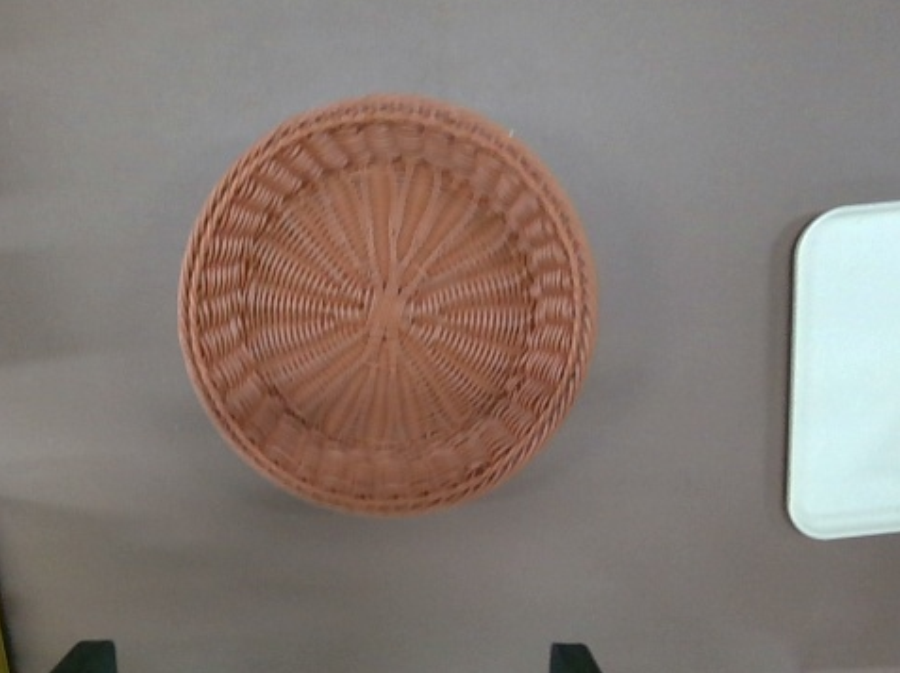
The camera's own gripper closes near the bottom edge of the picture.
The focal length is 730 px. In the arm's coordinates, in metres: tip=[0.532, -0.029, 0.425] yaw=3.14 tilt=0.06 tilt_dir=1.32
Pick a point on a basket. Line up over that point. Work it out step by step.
Basket: pixel (391, 291)
Where the gripper would land: (382, 369)
Offset right in the image ≈ 0.008 m
Offset up in the image ≈ 0.060 m
Image right, in the arm's axes = (cos(yaw), sin(yaw)) = (cos(3.14), sin(3.14)) = (-1.000, 0.002)
Image up, in the arm's axes = (-sin(yaw), cos(yaw)) = (-0.002, -1.000)
Move = offset right × image right + offset up × image up = 0.008 × (-1.000, 0.002) + 0.060 × (-0.002, -1.000) = (-0.008, -0.060) m
Goal = tip + move = (0.532, -0.029) + (-0.008, -0.060) = (0.524, -0.089) m
Distance to move = √((-0.008)² + (-0.060)²) = 0.061 m
Lined up to begin with (within 0.02 m)? 0.061 ≥ 0.02, so no
